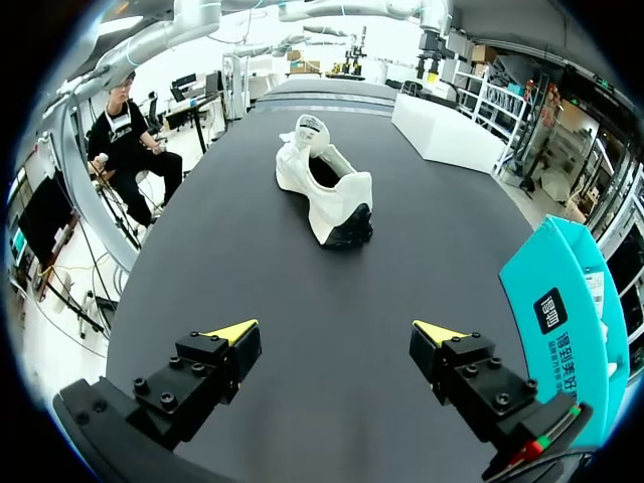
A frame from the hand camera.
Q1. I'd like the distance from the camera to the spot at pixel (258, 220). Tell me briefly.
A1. From the viewpoint of this photo, the spot at pixel (258, 220) is 13.8 in away.

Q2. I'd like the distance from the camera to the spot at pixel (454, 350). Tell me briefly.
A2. From the viewpoint of this photo, the spot at pixel (454, 350) is 2.5 in away.

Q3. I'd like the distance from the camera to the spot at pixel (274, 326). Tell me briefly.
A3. From the viewpoint of this photo, the spot at pixel (274, 326) is 9.4 in away.

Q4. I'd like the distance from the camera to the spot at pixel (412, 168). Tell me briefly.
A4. From the viewpoint of this photo, the spot at pixel (412, 168) is 20.4 in away.

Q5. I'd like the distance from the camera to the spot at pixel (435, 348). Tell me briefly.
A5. From the viewpoint of this photo, the spot at pixel (435, 348) is 2.9 in away.

